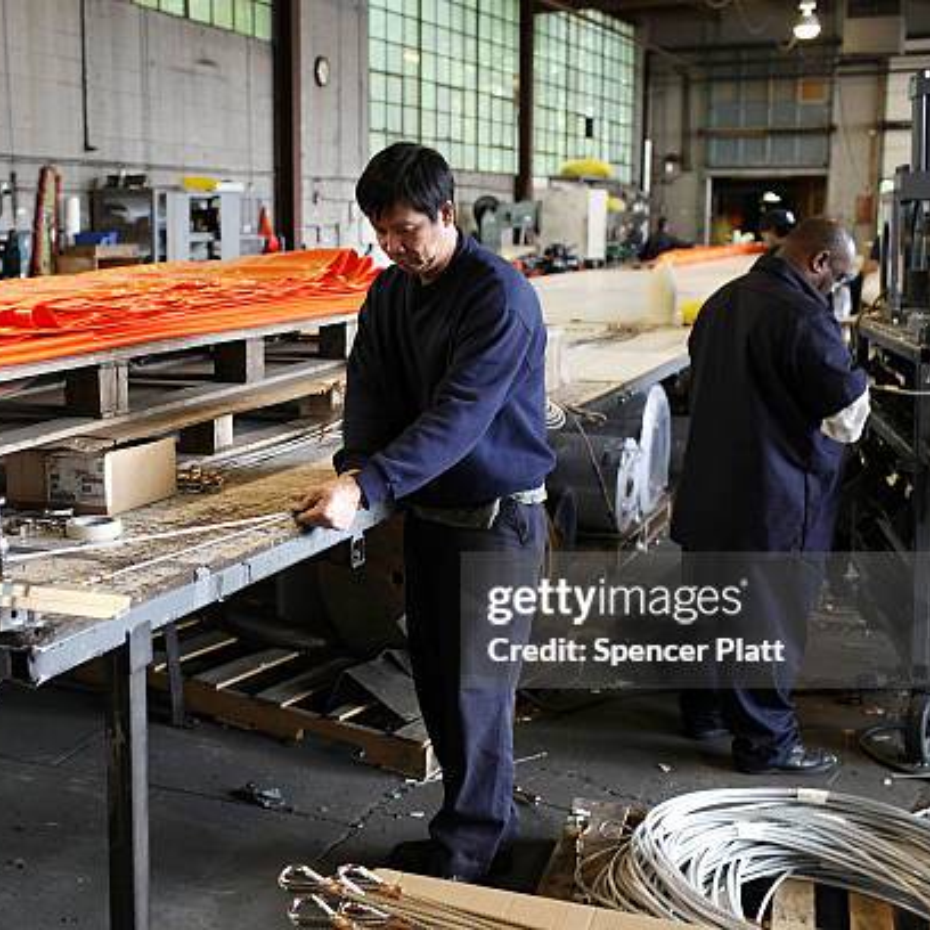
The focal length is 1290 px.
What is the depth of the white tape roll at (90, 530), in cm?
260.5
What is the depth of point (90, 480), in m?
2.82
